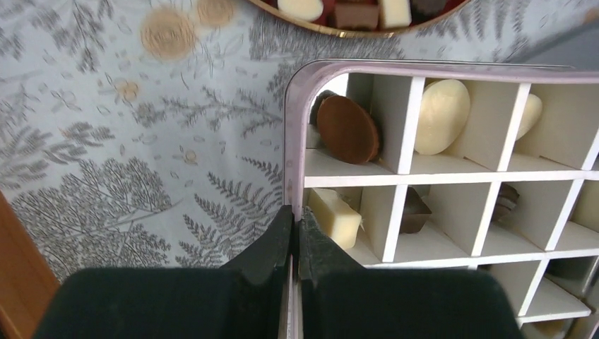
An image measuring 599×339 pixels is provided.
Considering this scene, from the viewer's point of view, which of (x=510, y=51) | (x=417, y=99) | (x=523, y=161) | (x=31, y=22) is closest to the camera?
(x=417, y=99)

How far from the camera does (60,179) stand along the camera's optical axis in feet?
0.71

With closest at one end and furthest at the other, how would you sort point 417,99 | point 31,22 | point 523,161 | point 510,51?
point 417,99 < point 523,161 < point 31,22 < point 510,51

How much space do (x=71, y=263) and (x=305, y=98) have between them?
0.22m

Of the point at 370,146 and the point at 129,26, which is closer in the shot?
the point at 370,146

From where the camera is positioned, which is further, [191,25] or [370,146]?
[191,25]

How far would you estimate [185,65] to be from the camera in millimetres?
229

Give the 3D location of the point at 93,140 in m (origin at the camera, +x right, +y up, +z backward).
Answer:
(-0.152, 0.023, -0.220)

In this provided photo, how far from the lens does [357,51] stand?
0.25m

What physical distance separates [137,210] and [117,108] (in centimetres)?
7.7

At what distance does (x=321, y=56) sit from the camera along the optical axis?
24.6 centimetres

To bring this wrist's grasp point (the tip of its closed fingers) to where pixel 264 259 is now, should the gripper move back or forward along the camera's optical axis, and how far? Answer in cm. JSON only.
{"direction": "back", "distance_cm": 6.7}

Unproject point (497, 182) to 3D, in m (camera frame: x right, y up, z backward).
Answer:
(0.089, -0.004, -0.136)

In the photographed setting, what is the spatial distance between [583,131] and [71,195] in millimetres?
310

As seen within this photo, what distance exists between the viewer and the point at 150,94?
226 millimetres

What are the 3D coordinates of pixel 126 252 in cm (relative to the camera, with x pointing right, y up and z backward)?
(-13.0, -6.0, -22.5)

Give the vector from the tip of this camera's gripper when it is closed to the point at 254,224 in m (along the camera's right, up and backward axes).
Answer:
(-0.035, -0.023, -0.091)

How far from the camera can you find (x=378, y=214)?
5.78 inches

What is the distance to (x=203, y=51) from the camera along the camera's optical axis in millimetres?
231

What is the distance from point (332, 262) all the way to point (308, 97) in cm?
5.5

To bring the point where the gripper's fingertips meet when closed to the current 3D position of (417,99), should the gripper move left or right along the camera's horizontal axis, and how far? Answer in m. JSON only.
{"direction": "right", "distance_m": 0.048}

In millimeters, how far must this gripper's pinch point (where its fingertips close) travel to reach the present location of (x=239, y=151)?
105

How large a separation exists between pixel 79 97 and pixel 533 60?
1.253ft

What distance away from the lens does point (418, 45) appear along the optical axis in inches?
10.23

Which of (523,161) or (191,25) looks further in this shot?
(191,25)

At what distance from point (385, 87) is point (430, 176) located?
4.5 centimetres

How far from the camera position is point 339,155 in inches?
5.72
